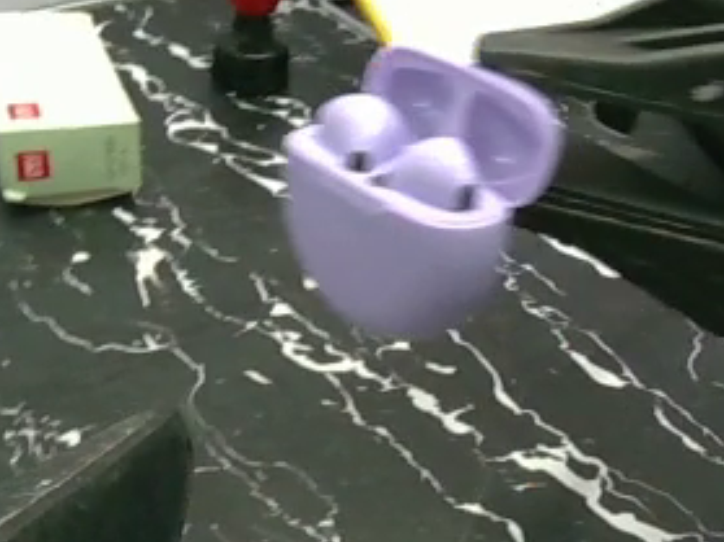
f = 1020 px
Question: Is it the case that the surface at 198,353 is closer to the camera than the surface at 136,431?
Answer: no

Question: How far from the camera would you say the surface at 219,6 is? No need to be exact.
Answer: 62 cm

Question: Let me check the distance from the surface at 198,353 to the surface at 219,6. No need to be exact.
Answer: 30 cm

Question: Range to the surface at 499,387? No need to be exact.
Answer: 39 cm

Question: Compute the depth of the surface at 411,356 in camera coordinates. No need to be exact.
Answer: 39 cm

Question: Distance of the surface at 81,289 from camera < 20 cm?
Answer: no

Question: From this vantage point, how far off is the surface at 551,413? No need to be exact.
Answer: 38 cm

